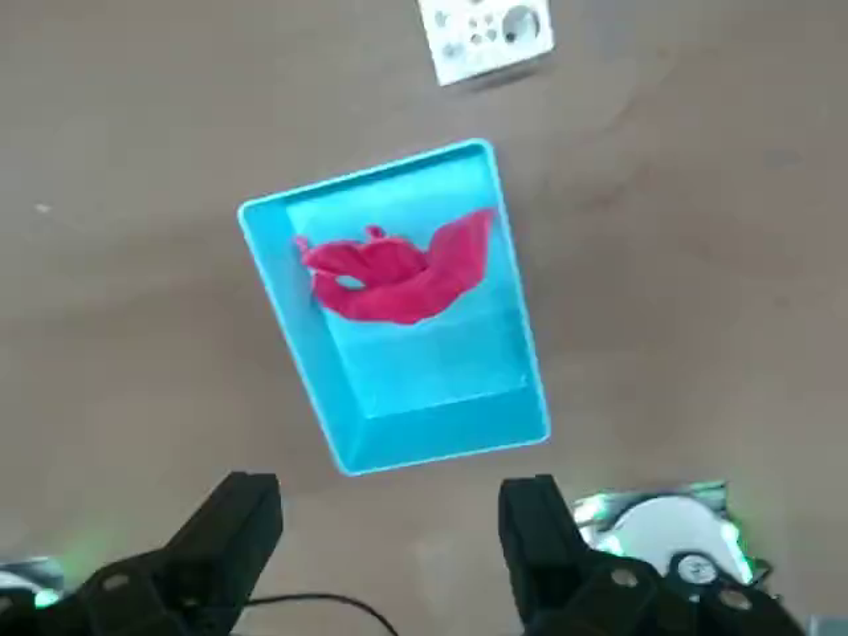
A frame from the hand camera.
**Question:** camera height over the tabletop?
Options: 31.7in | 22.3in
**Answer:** 22.3in

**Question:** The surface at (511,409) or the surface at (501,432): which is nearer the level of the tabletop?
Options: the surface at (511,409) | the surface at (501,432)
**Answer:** the surface at (511,409)

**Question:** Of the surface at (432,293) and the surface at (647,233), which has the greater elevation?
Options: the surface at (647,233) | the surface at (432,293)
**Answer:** the surface at (432,293)

